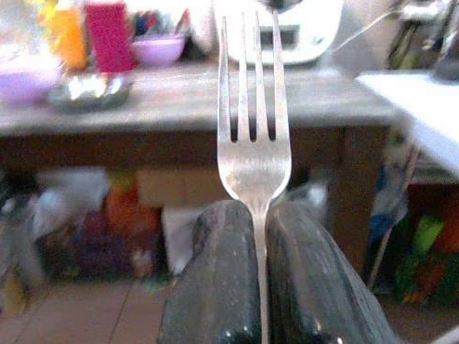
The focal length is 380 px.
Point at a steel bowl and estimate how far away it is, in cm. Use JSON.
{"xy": [116, 87], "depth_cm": 66.4}
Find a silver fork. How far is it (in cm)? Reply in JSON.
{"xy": [254, 167], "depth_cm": 11.7}
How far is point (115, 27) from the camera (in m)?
0.868
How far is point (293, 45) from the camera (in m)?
0.868
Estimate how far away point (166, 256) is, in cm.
128.4
